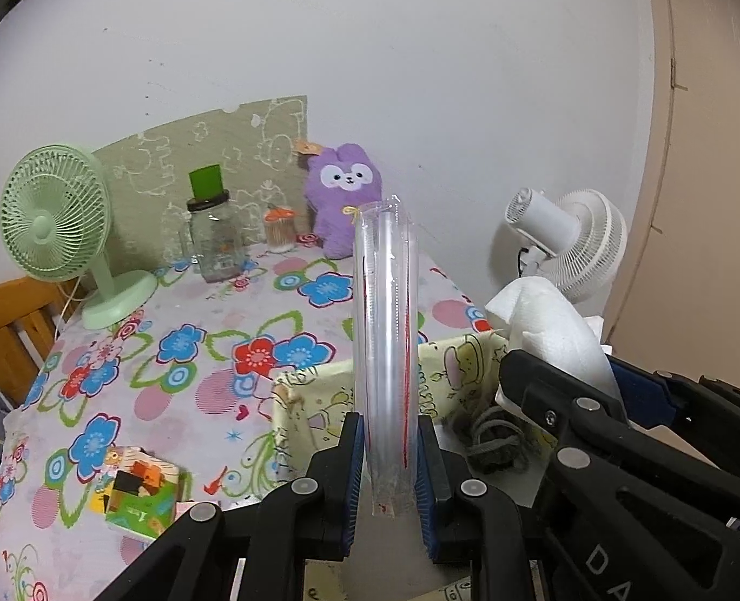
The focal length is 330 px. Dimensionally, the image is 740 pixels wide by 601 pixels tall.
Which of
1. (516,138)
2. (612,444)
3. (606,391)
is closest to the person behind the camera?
(612,444)

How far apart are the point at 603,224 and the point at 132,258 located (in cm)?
96.8

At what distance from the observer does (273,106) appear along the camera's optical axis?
20.42 inches

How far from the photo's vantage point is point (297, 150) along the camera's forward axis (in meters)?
0.56

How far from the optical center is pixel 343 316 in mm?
416

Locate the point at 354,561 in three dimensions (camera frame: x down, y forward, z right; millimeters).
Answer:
(169, 168, -12)

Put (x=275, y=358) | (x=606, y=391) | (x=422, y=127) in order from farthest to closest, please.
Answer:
(x=422, y=127)
(x=275, y=358)
(x=606, y=391)

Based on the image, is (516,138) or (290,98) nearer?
(290,98)

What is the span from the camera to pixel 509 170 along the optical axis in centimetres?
71.7

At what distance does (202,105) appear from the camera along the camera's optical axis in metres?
0.47

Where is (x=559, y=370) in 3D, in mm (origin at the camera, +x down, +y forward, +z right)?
(22, 95, 62)

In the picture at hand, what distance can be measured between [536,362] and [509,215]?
65.1 centimetres

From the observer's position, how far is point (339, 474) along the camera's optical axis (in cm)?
7.8

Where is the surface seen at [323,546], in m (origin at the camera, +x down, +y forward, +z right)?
(0.054, 0.058, -0.011)

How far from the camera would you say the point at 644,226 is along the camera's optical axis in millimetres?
815

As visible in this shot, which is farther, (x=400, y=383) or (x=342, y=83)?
(x=342, y=83)

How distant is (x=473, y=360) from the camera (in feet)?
0.74

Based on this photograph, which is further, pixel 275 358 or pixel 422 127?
pixel 422 127

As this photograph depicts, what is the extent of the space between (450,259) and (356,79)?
1.571 feet

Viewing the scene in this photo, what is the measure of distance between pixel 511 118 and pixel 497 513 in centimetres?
81.2

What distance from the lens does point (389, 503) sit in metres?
0.10

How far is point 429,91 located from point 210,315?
0.58 meters

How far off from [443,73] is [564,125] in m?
0.37
